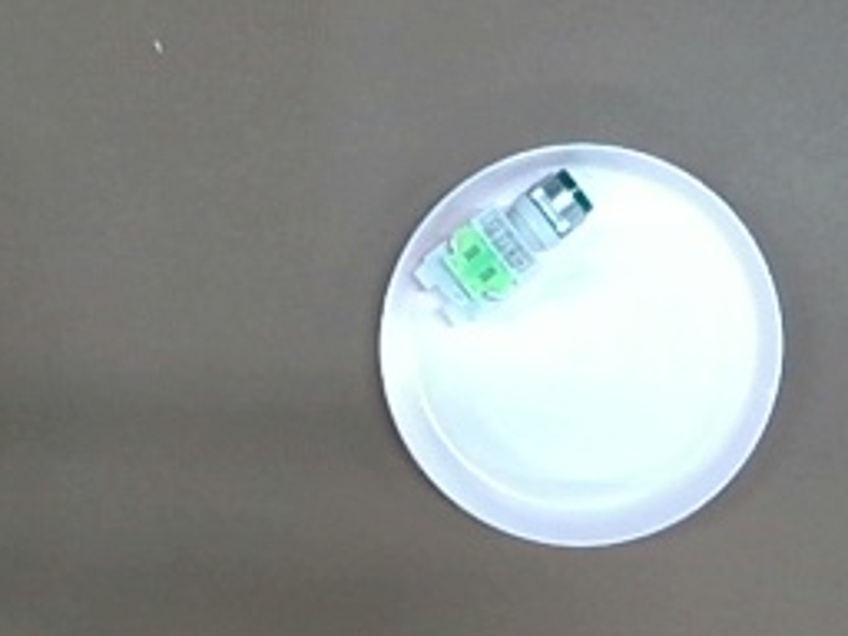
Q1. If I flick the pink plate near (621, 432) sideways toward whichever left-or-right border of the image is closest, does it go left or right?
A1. right

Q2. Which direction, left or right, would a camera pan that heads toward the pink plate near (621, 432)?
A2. right

